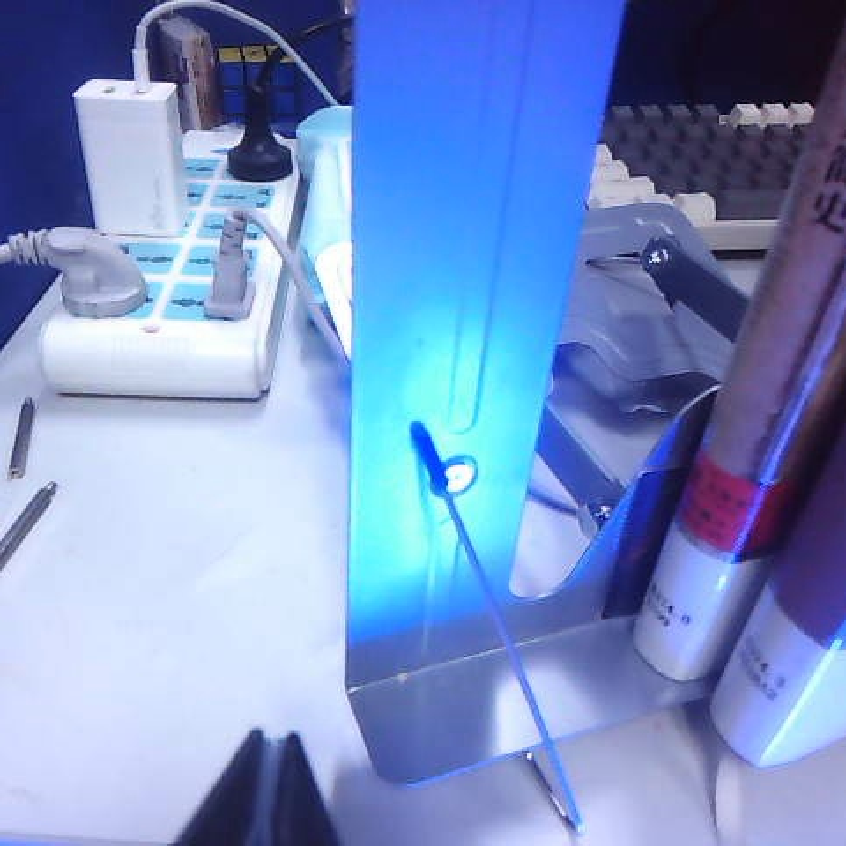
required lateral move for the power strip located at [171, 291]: Left.
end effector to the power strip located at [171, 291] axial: 298 mm.
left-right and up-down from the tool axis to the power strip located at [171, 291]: 79 mm left, then 49 mm down.
